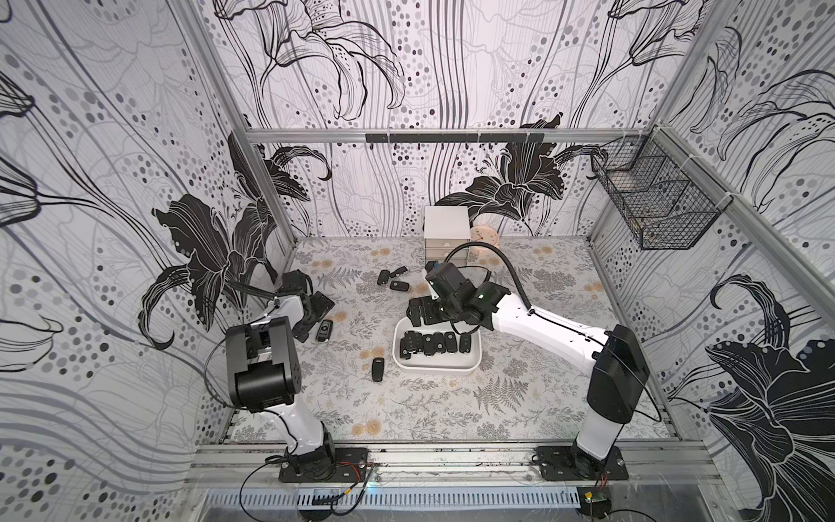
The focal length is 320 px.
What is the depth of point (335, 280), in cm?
111.4
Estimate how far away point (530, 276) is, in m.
1.11
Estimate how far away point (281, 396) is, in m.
0.49
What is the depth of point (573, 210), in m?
1.19
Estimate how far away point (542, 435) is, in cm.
79.2
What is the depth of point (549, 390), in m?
0.86
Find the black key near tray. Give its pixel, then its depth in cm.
(407, 342), 93.2 cm
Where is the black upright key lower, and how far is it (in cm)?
(378, 364), 90.4 cm
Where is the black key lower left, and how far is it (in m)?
(418, 336), 0.955 m
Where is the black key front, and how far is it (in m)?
(429, 341), 0.942 m
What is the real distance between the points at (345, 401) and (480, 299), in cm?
51.1
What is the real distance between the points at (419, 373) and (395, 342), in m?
0.11
